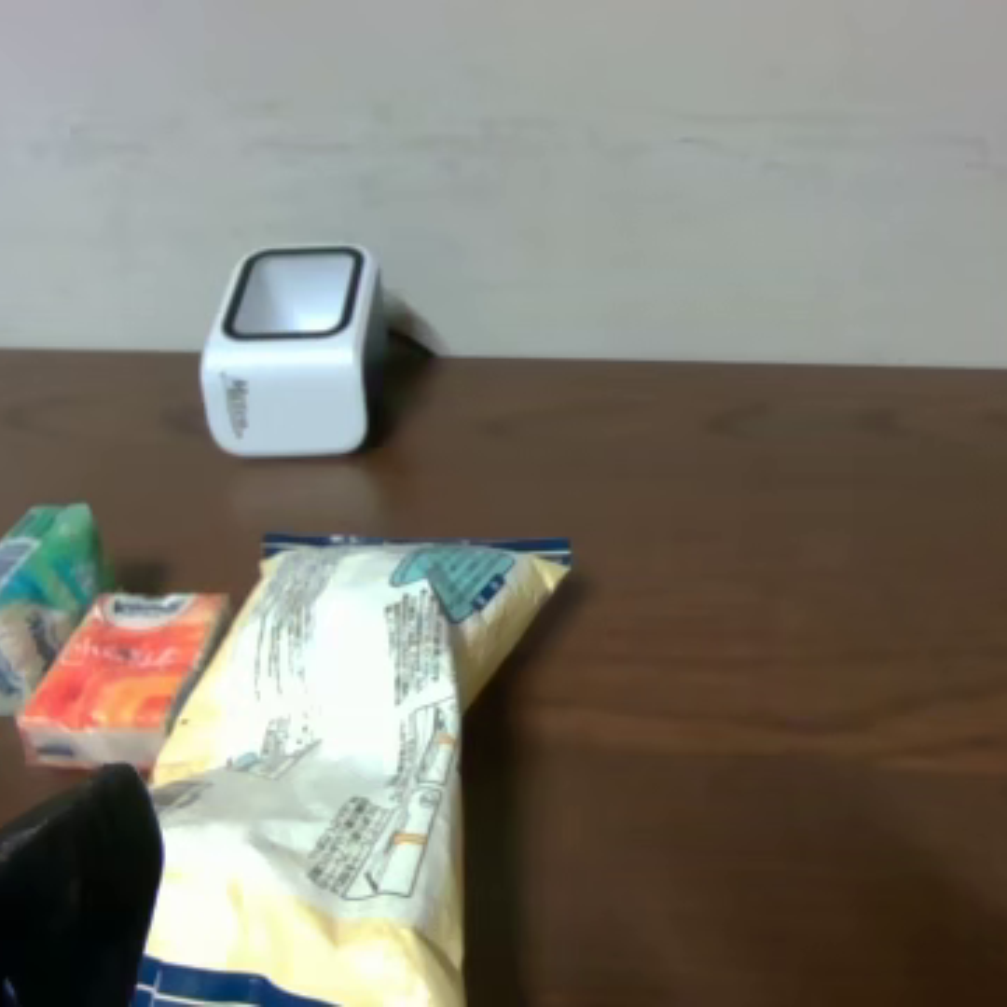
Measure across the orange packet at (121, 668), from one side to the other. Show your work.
Real size: about 7.0 cm
Edge pixels: (73, 764), (158, 597)
Size in the image = sqrt((158 - 73)^2 + (764 - 597)^2) = 187 px
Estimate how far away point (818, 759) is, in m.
0.31
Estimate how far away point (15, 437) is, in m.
0.54
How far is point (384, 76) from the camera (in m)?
0.54
